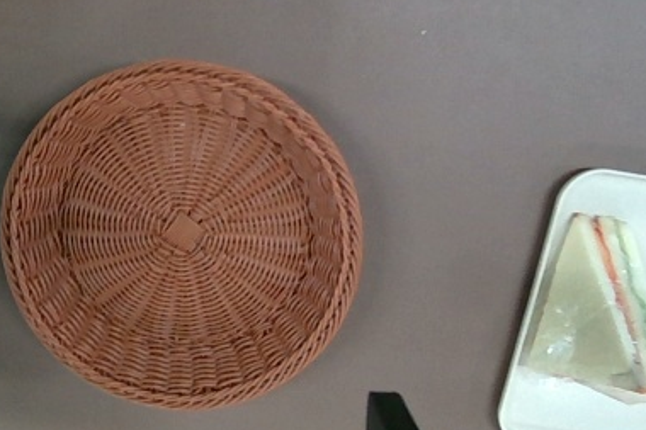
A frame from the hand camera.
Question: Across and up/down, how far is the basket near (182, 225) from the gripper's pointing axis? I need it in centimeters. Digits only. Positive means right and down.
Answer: -2.4, 4.6

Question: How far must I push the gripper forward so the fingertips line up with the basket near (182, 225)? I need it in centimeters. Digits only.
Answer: 40.8

